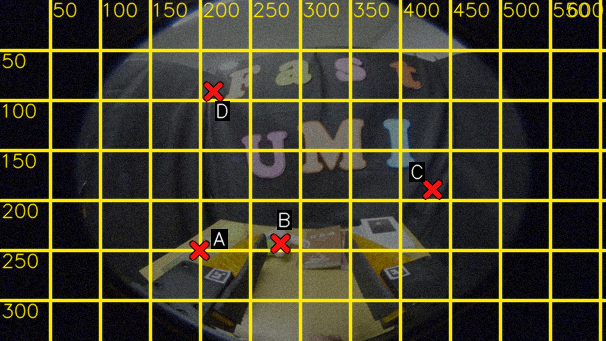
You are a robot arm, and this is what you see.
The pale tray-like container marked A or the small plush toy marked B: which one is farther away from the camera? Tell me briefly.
I'd go with the small plush toy.
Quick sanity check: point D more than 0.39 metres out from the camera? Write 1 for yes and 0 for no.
1
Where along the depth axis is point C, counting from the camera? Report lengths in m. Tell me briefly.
Around 0.707 metres.
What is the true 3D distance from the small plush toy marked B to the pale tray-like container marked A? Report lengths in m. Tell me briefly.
Looks like 0.314 metres.
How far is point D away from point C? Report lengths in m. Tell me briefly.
The distance is about 1.758 metres.
